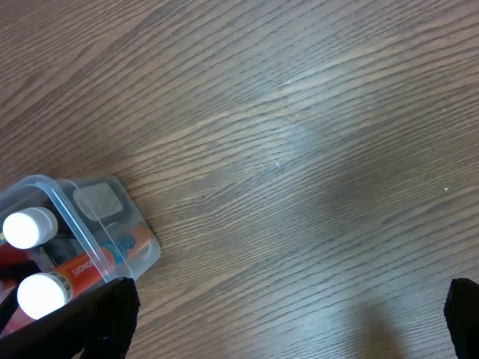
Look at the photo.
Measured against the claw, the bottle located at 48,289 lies left.
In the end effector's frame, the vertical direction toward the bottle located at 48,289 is down.
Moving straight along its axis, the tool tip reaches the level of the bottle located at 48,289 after 103 mm.
